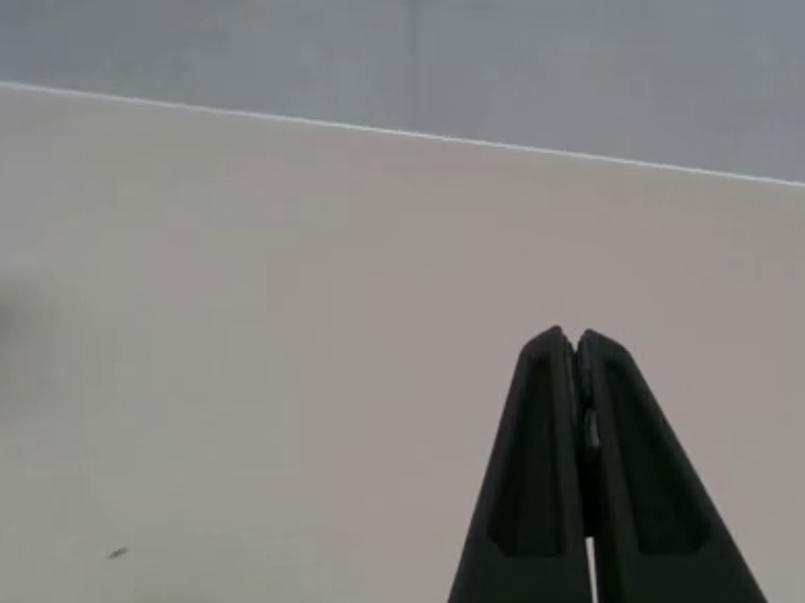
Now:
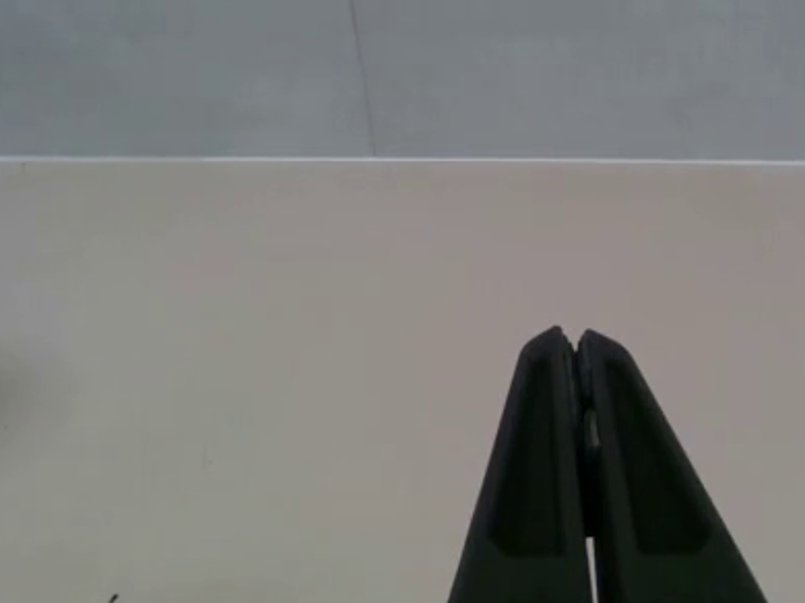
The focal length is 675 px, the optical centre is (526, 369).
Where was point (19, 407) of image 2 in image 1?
[34, 346]
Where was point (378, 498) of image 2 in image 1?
[385, 481]
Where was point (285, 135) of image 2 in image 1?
[323, 99]
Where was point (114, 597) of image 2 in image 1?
[114, 549]
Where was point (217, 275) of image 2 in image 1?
[243, 235]
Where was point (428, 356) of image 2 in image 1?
[447, 342]
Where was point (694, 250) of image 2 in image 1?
[722, 267]
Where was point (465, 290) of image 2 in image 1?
[490, 279]
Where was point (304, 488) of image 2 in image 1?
[312, 462]
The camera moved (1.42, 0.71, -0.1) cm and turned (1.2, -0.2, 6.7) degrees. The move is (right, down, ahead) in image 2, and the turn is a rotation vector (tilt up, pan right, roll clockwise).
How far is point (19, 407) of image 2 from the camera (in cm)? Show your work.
In image 1: (34, 346)
Lens distortion: small
Without the rotation = (34, 346) rotated by (-1.2, 0.2, -6.7) degrees = (39, 417)
Parallax in x = 39 - 19 = 20 px
Pixels from centre = 39 - 526 = -487 px
Depth = (focal length * move right - pixels from centre * move ahead) / parallax = (675 * 1.42 - (-487) * (-0.1)) / 20 = (958.5 - 48.7) / 20 = 909.8 / 20 = 45.5 cm
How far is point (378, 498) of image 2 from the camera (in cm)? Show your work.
In image 1: (385, 481)
Lens distortion: small
Without the rotation = (385, 481) rotated by (-1.2, 0.2, -6.7) degrees = (402, 511)
Parallax in x = 402 - 378 = 24 px
Pixels from centre = 402 - 526 = -124 px
Depth = (focal length * move right - pixels from centre * move ahead) / parallax = (675 * 1.42 - (-124) * (-0.1)) / 24 = (958.5 - 12.4) / 24 = 946.1 / 24 = 39.4 cm
